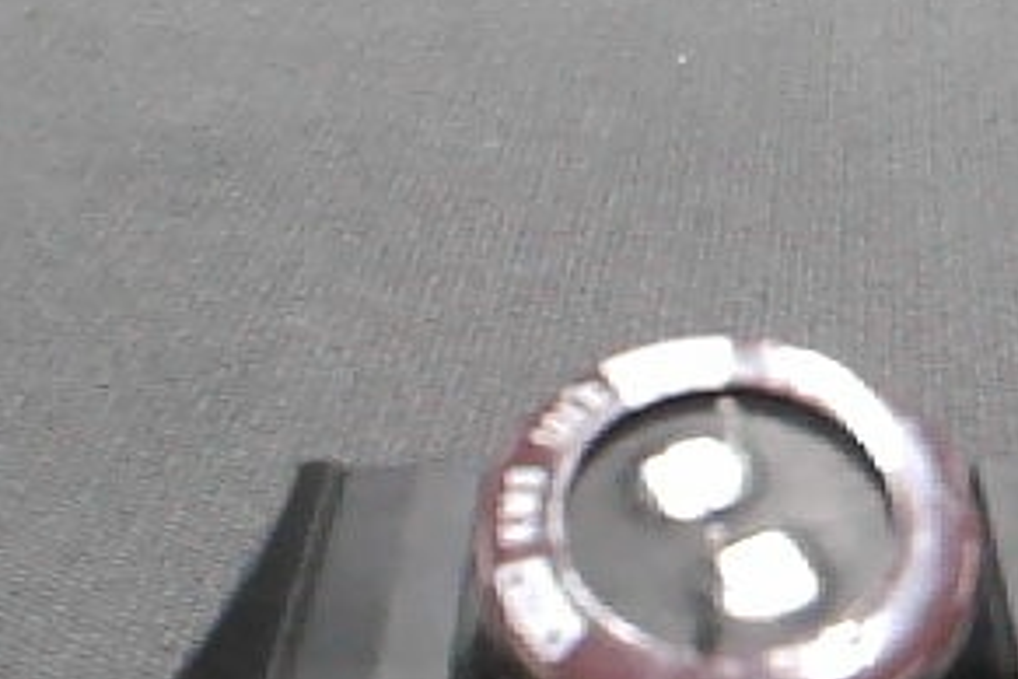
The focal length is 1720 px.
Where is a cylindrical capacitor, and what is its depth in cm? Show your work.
Pixel: (729, 558)
Edge pixels: (498, 675), (946, 675)
Span in pixels = 946 - 498 = 448 px
True span ≈ 2.5 cm
Depth = focal length × true span / span in pixels = 1720 × 2.5 / 448 = 9.6 cm
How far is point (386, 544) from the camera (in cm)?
10.2
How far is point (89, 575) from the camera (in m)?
0.268
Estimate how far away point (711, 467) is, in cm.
10.5
